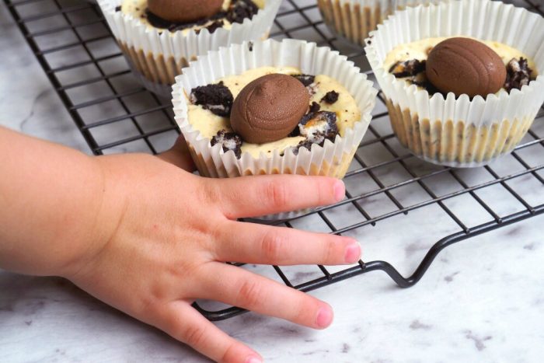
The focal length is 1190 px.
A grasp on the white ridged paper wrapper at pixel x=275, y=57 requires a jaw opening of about 7.1 centimetres.
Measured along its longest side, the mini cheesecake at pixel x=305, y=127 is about 6.1 centimetres.
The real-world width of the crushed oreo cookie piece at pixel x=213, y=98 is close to 1.5 centimetres.
